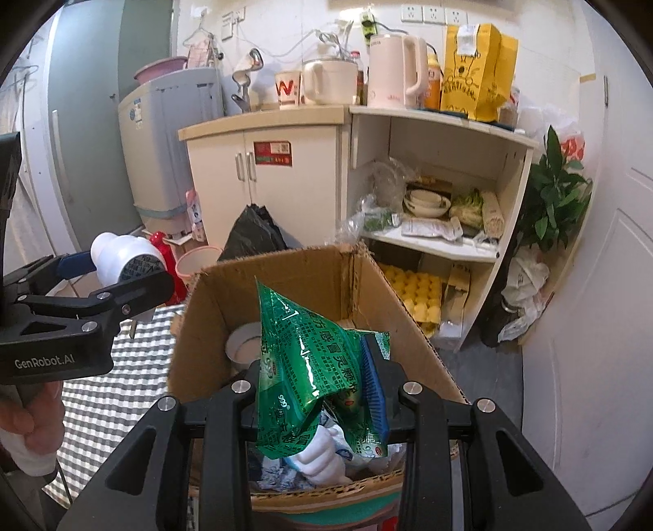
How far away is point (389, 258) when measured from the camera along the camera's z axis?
1070 mm

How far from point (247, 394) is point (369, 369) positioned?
4.5 centimetres

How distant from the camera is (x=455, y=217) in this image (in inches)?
28.51

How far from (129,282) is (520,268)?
99.2 centimetres

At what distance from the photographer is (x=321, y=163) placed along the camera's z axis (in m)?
0.65

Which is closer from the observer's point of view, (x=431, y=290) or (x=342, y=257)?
(x=342, y=257)

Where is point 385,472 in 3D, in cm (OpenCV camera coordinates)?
(6.0, 19.8, 19.0)

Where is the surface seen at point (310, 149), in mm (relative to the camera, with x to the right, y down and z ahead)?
(-44, -343, 637)

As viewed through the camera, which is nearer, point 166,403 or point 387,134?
point 166,403

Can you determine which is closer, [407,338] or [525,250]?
[407,338]

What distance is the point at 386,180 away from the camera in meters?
0.74

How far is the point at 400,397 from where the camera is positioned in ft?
0.24

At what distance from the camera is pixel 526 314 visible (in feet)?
2.36

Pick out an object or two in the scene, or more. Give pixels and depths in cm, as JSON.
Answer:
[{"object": "box", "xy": [212, 311], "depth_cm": 31.7}, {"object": "crumpled green foil packet", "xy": [302, 364], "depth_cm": 8.2}]

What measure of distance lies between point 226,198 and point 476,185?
967 mm

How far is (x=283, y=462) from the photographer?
19.2cm

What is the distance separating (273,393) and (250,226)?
2.485ft

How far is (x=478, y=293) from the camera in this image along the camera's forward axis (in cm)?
77.2
